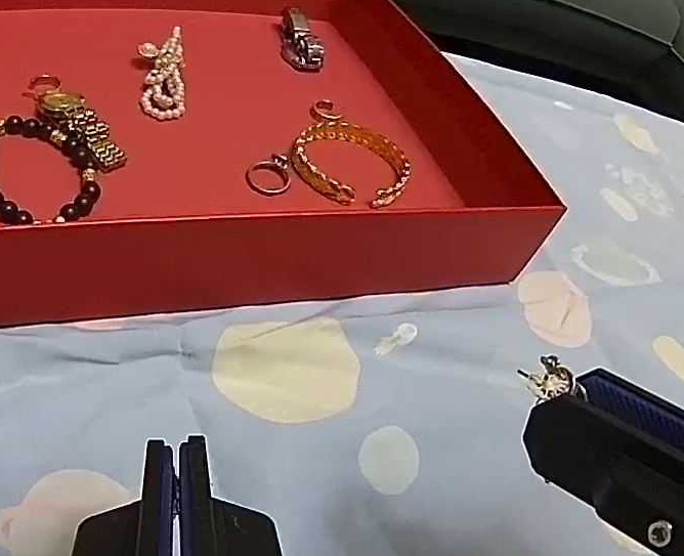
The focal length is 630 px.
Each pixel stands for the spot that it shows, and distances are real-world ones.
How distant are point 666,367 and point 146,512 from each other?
298 mm

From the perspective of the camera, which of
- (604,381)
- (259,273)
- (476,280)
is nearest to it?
(604,381)

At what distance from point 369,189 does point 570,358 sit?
12.5cm

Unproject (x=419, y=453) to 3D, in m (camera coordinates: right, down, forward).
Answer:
(0.029, 0.061, 0.221)

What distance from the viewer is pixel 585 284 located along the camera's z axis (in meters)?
0.324

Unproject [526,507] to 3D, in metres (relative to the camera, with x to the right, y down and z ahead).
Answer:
(0.073, 0.083, 0.222)

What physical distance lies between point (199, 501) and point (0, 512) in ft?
0.327

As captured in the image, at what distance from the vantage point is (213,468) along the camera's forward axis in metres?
0.190

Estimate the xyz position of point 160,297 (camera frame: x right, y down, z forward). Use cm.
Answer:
(-6.1, 0.7, 21.0)

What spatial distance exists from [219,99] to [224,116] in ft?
0.049

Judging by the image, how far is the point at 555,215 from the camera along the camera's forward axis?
26.7cm

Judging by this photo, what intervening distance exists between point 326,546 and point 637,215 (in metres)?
0.321

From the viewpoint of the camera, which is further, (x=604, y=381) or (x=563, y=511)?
(x=563, y=511)

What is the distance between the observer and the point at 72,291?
190 mm

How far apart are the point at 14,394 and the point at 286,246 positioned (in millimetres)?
102

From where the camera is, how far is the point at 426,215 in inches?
9.05

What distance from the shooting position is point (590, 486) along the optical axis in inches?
4.70

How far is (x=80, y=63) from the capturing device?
0.304 metres

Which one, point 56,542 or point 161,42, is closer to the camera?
point 56,542

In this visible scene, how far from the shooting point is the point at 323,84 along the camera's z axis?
1.191 ft

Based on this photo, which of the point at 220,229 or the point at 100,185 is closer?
the point at 220,229

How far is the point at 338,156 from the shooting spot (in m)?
0.319

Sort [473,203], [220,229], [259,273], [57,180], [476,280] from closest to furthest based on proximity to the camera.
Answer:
1. [220,229]
2. [259,273]
3. [57,180]
4. [476,280]
5. [473,203]
